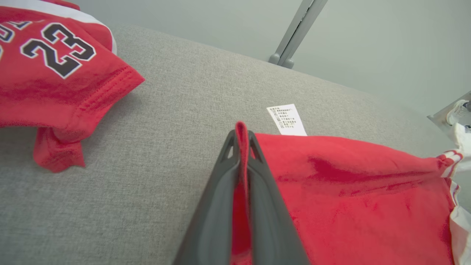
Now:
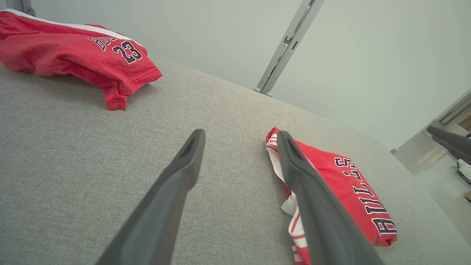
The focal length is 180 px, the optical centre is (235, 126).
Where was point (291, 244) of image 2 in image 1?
out of view
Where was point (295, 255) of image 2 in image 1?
out of view
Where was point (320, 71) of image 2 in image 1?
[359, 26]
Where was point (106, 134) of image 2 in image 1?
[51, 239]
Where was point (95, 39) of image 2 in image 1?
out of view
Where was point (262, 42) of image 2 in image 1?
out of view
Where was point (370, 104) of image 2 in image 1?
[413, 66]
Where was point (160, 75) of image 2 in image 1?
[141, 79]
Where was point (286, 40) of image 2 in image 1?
out of view
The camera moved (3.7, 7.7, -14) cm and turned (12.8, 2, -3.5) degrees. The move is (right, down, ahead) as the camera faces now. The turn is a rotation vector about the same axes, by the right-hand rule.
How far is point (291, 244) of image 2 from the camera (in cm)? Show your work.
Same point in image 1: out of view, so can't triangulate
Estimated depth ~ 22.6 cm
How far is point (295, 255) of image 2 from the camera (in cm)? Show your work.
Same point in image 1: out of view, so can't triangulate
Estimated depth ~ 21.7 cm
